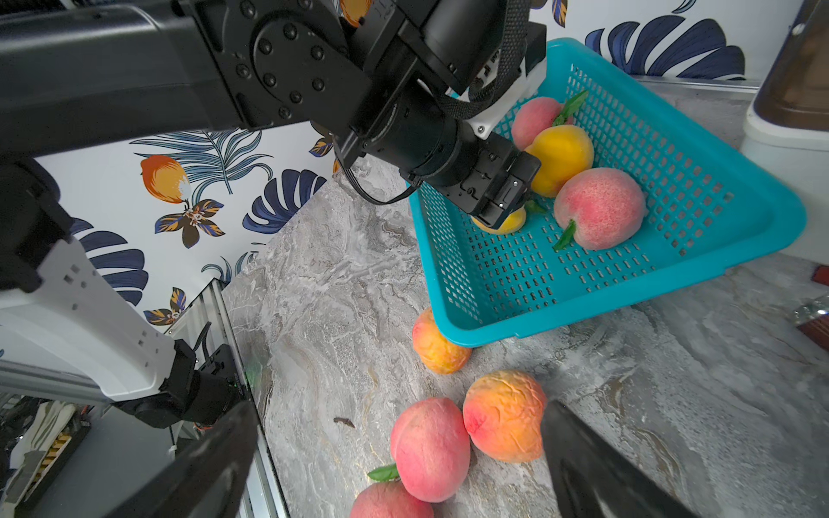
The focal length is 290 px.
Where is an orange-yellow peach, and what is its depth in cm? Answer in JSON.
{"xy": [444, 357], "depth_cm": 29.8}
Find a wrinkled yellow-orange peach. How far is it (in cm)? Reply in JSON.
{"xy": [505, 403], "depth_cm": 23.8}
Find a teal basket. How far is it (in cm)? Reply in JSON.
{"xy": [723, 216], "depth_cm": 23.0}
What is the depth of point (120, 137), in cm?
15.9
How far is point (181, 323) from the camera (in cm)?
64.6
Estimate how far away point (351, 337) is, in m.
0.426
